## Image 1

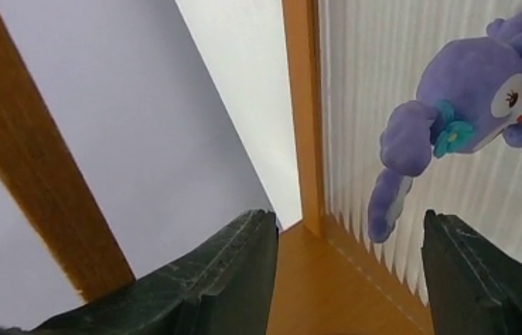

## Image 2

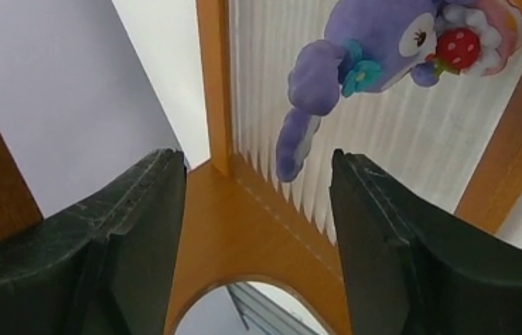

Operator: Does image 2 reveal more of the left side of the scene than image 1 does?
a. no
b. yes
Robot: a. no
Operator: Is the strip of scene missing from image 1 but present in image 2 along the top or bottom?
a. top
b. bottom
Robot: b. bottom
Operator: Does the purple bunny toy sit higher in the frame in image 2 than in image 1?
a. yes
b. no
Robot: a. yes
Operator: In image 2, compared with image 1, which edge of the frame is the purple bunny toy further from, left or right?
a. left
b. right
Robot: b. right
